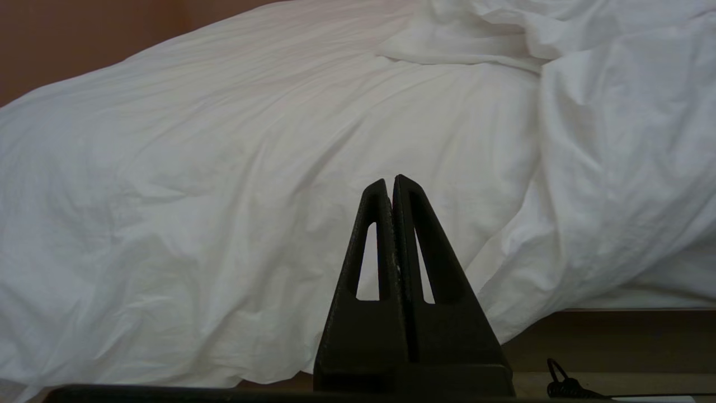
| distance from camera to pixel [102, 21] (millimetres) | 1873 |
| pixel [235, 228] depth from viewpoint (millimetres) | 441 |
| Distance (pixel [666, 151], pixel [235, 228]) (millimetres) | 466 |
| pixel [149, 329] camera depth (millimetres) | 458 |
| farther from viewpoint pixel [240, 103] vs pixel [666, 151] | pixel [240, 103] |
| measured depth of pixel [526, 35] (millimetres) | 487 |
